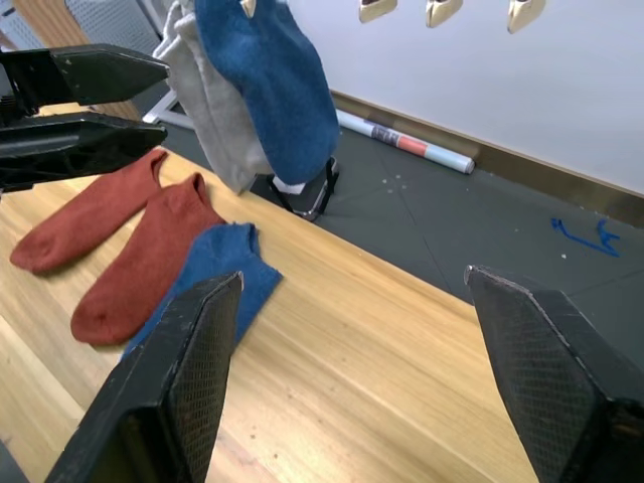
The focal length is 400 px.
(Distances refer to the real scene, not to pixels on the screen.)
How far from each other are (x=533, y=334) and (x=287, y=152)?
0.895ft

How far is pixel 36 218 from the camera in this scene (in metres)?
0.449

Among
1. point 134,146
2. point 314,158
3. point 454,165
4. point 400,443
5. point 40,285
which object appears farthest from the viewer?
point 454,165

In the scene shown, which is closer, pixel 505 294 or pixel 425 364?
pixel 505 294

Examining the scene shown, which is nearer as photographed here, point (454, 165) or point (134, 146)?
point (134, 146)

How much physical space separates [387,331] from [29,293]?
35.4cm

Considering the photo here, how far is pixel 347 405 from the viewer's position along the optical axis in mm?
275

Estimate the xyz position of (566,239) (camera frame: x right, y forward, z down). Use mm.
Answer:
(629, 1016, 1)

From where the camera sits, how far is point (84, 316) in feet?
1.124

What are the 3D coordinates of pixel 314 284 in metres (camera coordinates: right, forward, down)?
(-0.008, 0.332, 0.038)

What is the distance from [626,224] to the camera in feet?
3.322

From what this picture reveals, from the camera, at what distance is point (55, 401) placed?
31.4cm

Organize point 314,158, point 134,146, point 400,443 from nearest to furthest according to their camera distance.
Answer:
point 134,146
point 400,443
point 314,158

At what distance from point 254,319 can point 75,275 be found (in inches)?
8.05

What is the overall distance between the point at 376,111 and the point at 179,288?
1065 mm

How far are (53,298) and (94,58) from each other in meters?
0.278

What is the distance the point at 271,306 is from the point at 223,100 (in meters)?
0.178

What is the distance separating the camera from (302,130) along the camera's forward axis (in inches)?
12.69

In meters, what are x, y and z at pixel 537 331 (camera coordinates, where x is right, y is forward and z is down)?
(0.039, 0.072, 0.017)

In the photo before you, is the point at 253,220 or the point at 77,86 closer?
the point at 77,86

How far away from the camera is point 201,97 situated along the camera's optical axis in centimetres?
33.4

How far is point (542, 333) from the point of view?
0.070 metres

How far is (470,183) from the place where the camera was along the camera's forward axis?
1162mm
